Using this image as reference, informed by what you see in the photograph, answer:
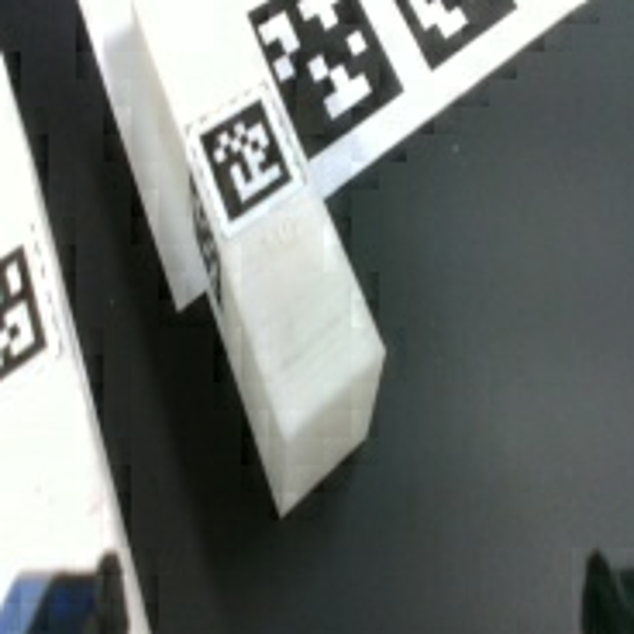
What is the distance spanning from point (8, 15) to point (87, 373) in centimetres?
9.6

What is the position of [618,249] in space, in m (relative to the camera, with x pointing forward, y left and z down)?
(0.195, -0.109, -0.014)

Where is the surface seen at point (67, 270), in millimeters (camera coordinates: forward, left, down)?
(175, 79, -8)

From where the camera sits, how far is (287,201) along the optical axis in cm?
15.3

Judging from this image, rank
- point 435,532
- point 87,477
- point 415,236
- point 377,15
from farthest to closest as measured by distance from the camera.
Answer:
point 377,15 > point 415,236 > point 435,532 > point 87,477

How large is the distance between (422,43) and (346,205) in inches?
2.30

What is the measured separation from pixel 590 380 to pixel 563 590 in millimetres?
44

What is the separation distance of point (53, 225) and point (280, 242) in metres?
0.082

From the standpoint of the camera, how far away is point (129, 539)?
15.1 cm

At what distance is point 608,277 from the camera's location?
19.1 centimetres

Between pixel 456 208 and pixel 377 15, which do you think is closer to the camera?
pixel 456 208

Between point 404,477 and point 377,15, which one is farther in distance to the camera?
point 377,15

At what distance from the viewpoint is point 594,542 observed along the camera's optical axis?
16.1cm

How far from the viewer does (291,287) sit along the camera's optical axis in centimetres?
14.4

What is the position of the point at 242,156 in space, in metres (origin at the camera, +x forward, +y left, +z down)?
(0.157, 0.021, -0.026)

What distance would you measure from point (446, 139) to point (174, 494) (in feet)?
0.399

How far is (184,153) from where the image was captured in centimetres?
15.8

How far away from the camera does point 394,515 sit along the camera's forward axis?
159mm

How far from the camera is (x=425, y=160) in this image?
201mm

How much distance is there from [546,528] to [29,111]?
0.617 ft

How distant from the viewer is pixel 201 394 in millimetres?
166

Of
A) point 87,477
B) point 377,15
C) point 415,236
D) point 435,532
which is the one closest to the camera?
point 87,477

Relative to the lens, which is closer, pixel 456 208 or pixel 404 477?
pixel 404 477
